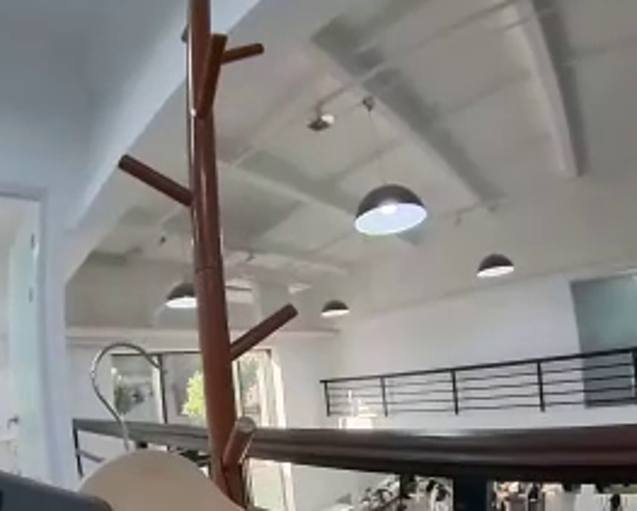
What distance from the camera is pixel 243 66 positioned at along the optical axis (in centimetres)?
134.1

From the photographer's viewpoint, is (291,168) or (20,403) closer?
(20,403)

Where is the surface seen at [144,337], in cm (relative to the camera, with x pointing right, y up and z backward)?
(-256.7, -112.3, -493.1)

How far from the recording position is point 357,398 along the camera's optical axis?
701.6cm

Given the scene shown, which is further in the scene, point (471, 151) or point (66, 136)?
point (471, 151)

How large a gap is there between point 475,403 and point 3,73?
7003mm

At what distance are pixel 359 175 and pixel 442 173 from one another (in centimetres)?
115.6

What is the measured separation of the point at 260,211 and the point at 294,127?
157.2 centimetres

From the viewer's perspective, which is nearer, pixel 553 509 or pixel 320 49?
pixel 320 49

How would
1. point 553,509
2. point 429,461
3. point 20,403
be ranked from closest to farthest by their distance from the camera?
point 429,461, point 20,403, point 553,509

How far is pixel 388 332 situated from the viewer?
688.2cm

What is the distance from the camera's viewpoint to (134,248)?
4976mm

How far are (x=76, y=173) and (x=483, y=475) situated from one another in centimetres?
272.3

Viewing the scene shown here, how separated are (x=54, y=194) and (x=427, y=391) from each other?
6158mm

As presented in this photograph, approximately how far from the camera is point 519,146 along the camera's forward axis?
4.820 metres

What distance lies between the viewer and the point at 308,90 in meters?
3.527

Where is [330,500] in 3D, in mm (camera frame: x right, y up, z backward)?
(330, -4891, -6305)

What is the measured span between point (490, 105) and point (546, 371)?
386.2 cm

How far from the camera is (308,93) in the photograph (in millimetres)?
3565

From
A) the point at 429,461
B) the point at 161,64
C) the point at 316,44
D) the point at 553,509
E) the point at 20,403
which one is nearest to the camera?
the point at 429,461

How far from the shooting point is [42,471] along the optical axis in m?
1.565

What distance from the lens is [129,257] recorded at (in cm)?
511.5

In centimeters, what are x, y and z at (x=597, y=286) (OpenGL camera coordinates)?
(422.8, -25.4, -496.6)
